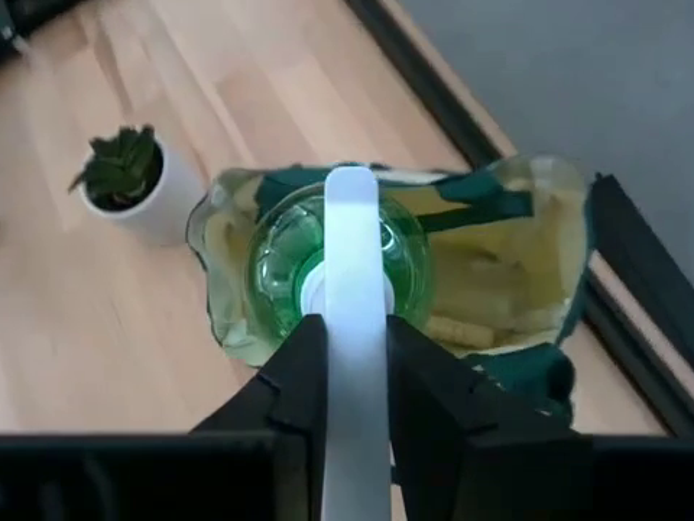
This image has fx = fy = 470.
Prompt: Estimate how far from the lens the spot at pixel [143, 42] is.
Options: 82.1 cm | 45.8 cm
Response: 45.8 cm

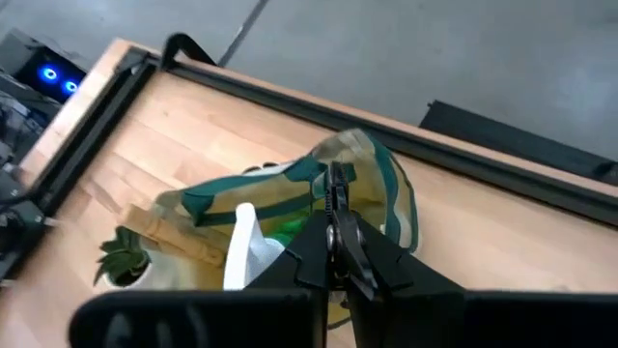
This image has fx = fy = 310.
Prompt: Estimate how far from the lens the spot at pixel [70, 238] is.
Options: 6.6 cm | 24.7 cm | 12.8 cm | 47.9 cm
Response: 47.9 cm

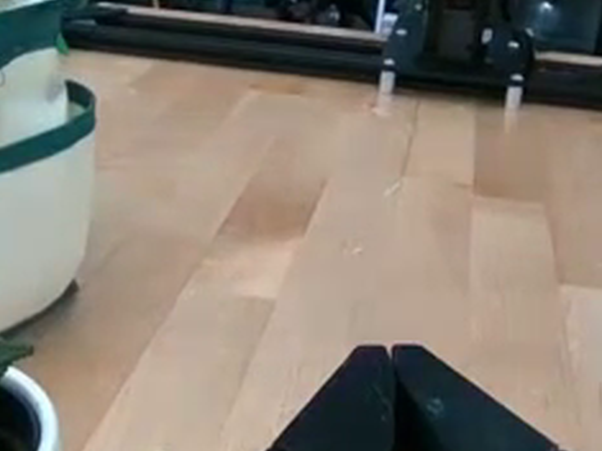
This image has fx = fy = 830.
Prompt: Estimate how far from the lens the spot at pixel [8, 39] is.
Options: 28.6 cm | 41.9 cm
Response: 28.6 cm

